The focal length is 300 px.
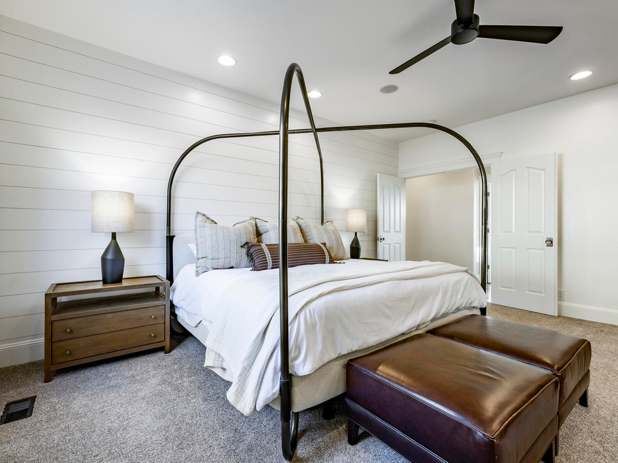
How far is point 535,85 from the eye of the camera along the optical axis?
3.37 metres

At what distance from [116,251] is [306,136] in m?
2.75

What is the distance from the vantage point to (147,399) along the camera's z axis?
5.92 feet

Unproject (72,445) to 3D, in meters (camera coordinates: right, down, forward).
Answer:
(-1.11, 1.01, 1.40)

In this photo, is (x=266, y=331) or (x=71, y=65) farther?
(x=71, y=65)

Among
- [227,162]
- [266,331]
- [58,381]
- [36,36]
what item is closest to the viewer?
[266,331]

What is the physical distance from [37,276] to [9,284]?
0.16 metres

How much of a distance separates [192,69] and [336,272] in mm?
2547

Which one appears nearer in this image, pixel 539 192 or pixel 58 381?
pixel 58 381

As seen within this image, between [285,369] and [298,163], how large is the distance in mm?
3176

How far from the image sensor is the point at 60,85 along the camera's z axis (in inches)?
97.3

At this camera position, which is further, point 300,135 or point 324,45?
point 300,135

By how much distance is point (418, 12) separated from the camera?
2.24 m

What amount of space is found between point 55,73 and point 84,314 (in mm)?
1987

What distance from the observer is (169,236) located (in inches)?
114

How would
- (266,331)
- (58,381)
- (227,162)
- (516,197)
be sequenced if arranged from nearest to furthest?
(266,331) < (58,381) < (227,162) < (516,197)

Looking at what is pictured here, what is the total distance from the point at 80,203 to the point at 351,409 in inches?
104

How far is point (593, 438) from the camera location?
1480 mm

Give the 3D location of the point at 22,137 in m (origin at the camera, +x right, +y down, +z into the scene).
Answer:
(-2.23, -0.73, 2.32)

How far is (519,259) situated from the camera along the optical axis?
3.99 meters

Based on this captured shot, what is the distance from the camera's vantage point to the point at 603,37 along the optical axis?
2.54 metres

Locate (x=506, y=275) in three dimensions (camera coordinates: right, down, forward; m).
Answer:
(2.74, 0.61, 4.14)

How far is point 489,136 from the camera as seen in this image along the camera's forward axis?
437 cm
